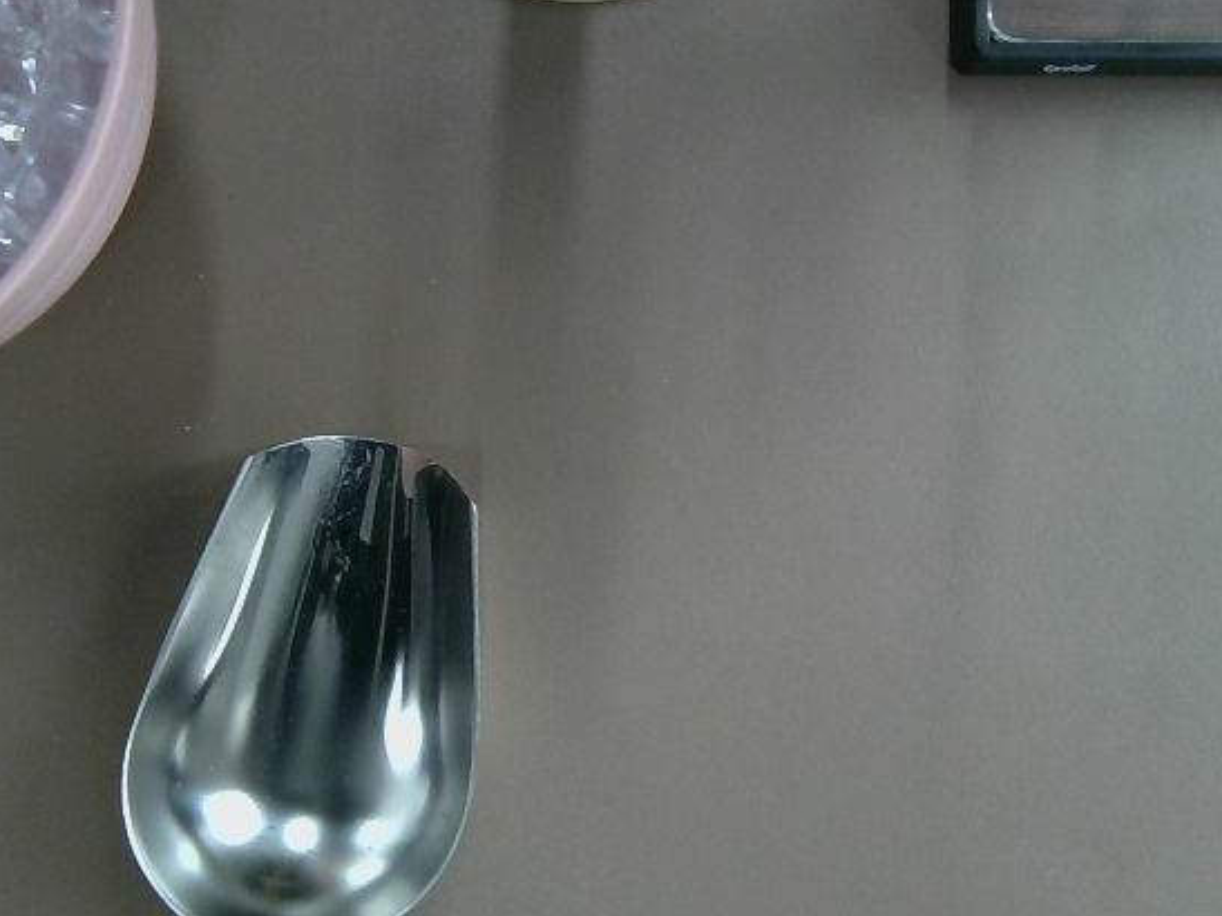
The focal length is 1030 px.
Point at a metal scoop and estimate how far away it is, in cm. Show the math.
Location: (298, 758)
Endpoints: (147, 694), (466, 809)
Span in pixels = √((466 − 147)² + (809 − 694)²) = 339 px
Real span ≈ 9.7 cm
Distance = focal length × real span / span in pixels = 1030 × 9.7 / 339 = 29.5 cm
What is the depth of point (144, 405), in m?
0.32
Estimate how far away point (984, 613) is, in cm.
33.9
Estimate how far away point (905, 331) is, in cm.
33.2
